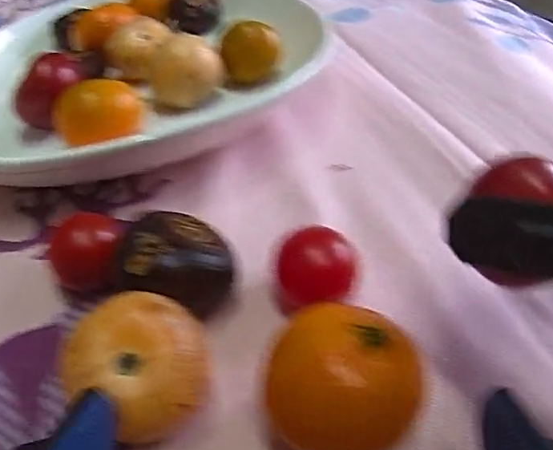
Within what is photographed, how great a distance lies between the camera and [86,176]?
7.72 inches

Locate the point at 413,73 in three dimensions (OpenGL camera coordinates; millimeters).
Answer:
(88, 99, -301)

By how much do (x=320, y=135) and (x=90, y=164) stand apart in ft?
0.39

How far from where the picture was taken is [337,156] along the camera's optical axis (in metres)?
0.24

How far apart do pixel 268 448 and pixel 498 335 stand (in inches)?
3.53

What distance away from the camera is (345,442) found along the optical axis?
0.11 meters

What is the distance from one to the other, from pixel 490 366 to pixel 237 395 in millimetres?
85

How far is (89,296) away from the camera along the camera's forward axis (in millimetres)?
175

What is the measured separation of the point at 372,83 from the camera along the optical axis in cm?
29.2

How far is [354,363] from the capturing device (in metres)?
0.11

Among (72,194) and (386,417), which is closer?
(386,417)

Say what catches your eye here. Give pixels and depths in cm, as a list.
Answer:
- dark brown mangosteen-like fruit (178, 258): 15.4 cm
- bright orange (341, 384): 11.1 cm
- pale yellow-orange fruit (137, 375): 12.2 cm
- small red tomato (83, 246): 16.3 cm

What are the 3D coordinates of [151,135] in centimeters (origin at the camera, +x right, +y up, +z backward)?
(-4.8, 3.5, -18.5)

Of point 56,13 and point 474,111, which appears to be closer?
point 474,111

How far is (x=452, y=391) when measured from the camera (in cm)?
14.5

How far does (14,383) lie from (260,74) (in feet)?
0.66

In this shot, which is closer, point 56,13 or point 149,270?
point 149,270

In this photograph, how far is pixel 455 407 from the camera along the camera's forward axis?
0.14m
